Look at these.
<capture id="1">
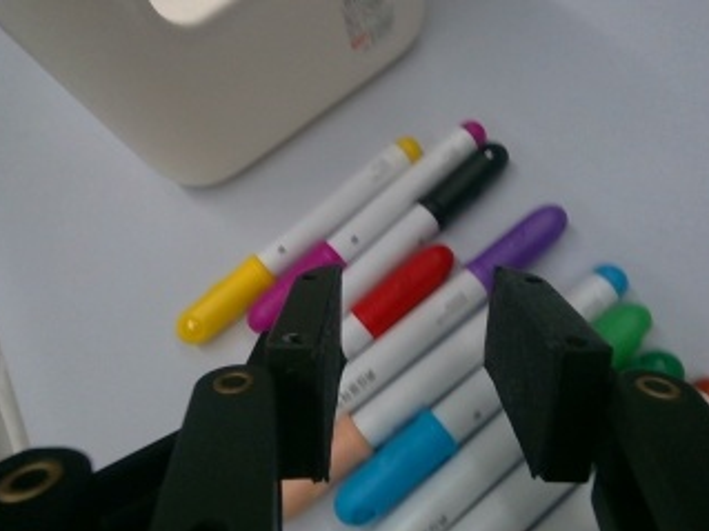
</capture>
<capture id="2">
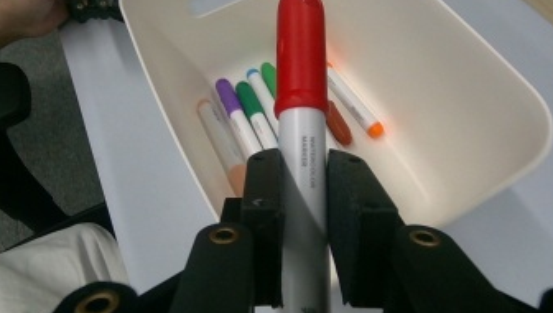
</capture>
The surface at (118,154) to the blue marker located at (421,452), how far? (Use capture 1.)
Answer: 22.8 cm
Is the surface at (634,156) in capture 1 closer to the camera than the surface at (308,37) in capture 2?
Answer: No
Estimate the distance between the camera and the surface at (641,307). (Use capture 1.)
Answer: 17.2 cm
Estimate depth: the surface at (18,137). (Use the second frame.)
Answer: 120.9 cm
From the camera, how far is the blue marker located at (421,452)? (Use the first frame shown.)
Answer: 16.7 cm
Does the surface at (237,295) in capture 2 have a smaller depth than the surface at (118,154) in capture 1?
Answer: Yes
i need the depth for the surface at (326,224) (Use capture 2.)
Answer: 9.1 cm
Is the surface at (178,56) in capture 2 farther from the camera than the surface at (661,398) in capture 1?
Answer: Yes
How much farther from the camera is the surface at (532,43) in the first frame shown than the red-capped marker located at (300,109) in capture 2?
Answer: 14.8 cm
